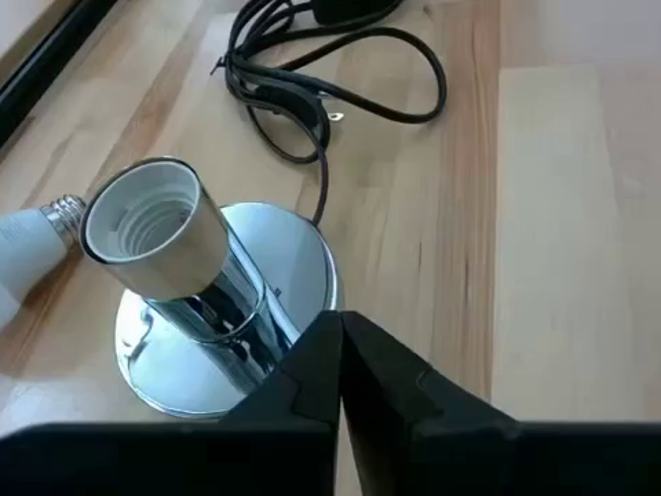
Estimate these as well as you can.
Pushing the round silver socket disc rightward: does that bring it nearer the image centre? yes
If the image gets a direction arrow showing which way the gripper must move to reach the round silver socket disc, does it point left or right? left
